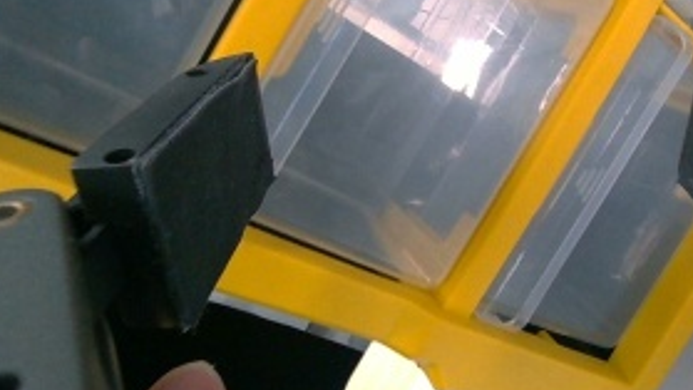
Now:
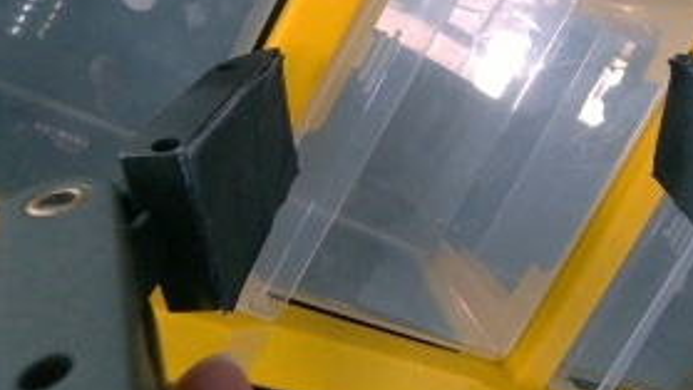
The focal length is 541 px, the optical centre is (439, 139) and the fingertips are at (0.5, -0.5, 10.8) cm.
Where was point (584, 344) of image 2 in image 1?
[504, 280]
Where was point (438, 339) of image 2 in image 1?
[380, 266]
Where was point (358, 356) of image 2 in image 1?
[310, 273]
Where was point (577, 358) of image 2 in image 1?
[498, 294]
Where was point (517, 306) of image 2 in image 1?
[448, 246]
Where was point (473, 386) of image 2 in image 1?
[408, 306]
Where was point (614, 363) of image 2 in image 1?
[528, 298]
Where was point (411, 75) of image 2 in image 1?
[357, 43]
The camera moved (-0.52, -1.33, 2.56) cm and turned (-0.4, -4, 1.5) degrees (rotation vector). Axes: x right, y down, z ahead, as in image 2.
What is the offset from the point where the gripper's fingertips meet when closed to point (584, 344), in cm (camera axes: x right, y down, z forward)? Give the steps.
Match in image 1: (504, 280)
Lens distortion: small
Corrected for the turn = (504, 280) rotated by (0.4, 4, -1.5) degrees = (546, 275)
Shift in y = 275 - 344 = -69 px
Pixels from centre = 275 - 139 = 136 px
Depth = (focal length · move down - pixels from centre · move ahead) / shift = (541 · (-1.33) - 136 · 2.56) / (-69) = (-719.53 - 348.16) / (-69) = -1067.69 / (-69) = 15.5 cm
Right of the camera = (x - centre x) · depth / focal length = (584 - 439) · 15.5 / 541 = 4.2 cm
Down from the camera = (y - centre y) · depth / focal length = (344 - 139) · 15.5 / 541 = 5.9 cm
Offset = (right, down, depth) - fingertips = (4.2, 5.9, 15.5) - (0.5, -0.5, 10.8) = (3.7, 6.4, 4.7) cm
Between the fingers? no
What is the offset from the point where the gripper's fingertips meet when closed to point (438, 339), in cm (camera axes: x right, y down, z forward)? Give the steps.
Match in image 1: (380, 266)
Lens distortion: small
Corrected for the turn = (380, 266) rotated by (0.4, 4, -1.5) degrees = (421, 262)
Shift in y = 262 - 339 = -77 px
Pixels from centre = 262 - 139 = 123 px
Depth = (focal length · move down - pixels from centre · move ahead) / shift = (541 · (-1.33) - 123 · 2.56) / (-77) = (-719.53 - 314.88) / (-77) = -1034.41 / (-77) = 13.4 cm
Right of the camera = (x - centre x) · depth / focal length = (438 - 439) · 13.4 / 541 = 0.0 cm
Down from the camera = (y - centre y) · depth / focal length = (339 - 139) · 13.4 / 541 = 5.0 cm
Offset = (right, down, depth) - fingertips = (0.0, 5.0, 13.4) - (0.5, -0.5, 10.8) = (-0.5, 5.5, 2.6) cm
Between the fingers? no
